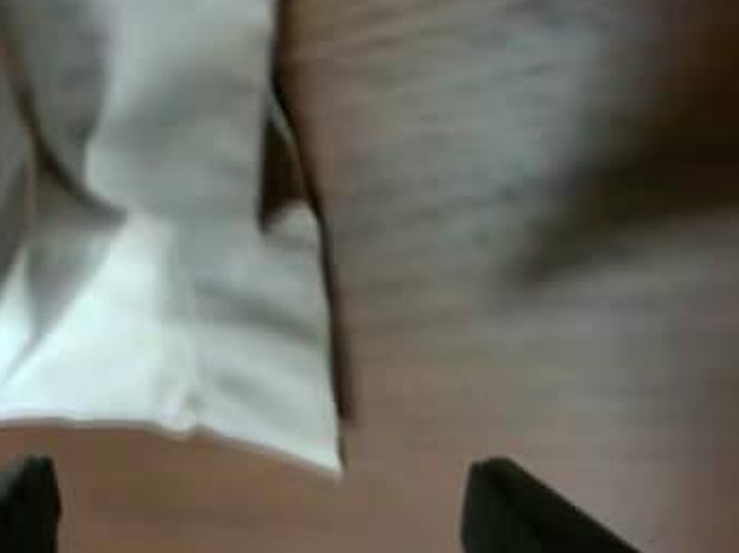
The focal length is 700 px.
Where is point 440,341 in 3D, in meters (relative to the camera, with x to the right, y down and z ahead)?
(0.011, 0.011, 0.124)

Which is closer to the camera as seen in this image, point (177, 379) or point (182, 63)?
point (182, 63)

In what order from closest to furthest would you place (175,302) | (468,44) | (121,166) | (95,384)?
(468,44) < (121,166) < (175,302) < (95,384)

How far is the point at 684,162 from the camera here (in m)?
0.088

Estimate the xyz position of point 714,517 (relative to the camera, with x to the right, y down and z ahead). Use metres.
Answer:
(0.063, 0.045, 0.144)

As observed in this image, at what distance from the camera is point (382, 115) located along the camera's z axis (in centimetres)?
9.1

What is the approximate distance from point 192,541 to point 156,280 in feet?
0.452

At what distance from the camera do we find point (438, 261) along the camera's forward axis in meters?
0.110

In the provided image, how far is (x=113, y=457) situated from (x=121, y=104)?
132mm

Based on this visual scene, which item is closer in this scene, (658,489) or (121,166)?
(121,166)

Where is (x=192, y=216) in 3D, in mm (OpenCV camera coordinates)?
(-29, -10, 111)

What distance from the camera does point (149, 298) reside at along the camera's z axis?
0.427 feet

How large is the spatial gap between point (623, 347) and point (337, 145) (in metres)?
0.055

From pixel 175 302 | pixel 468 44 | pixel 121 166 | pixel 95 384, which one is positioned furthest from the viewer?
pixel 95 384

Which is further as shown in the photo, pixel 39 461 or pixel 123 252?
pixel 123 252

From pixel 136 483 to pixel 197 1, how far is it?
164 millimetres

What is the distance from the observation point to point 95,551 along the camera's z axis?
0.272m

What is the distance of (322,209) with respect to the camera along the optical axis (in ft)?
0.348

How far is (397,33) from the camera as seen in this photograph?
8.2 centimetres

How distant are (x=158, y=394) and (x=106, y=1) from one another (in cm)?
9.4

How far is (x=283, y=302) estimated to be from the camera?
124 mm

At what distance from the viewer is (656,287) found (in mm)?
104

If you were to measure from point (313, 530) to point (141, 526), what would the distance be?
73mm
